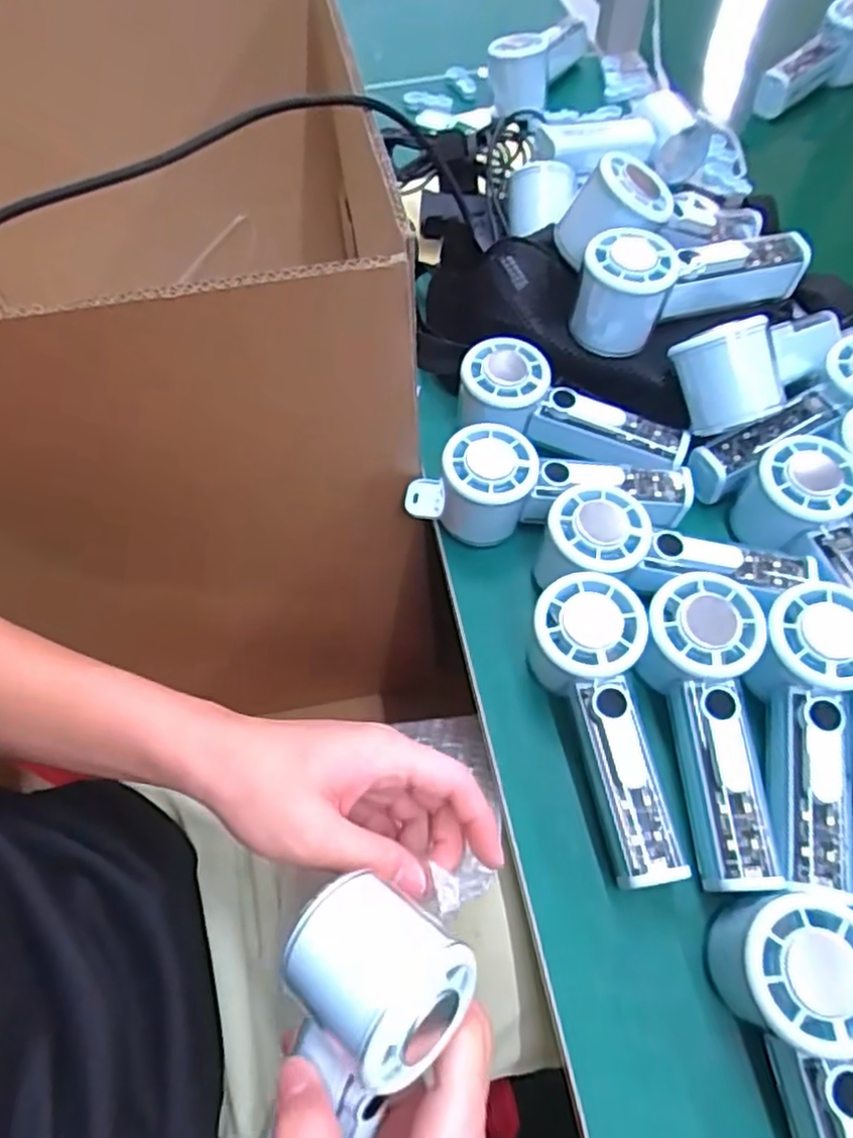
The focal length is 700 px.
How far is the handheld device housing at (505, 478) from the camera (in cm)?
43.6
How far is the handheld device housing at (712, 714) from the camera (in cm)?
36.0
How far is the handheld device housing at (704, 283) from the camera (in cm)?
46.2
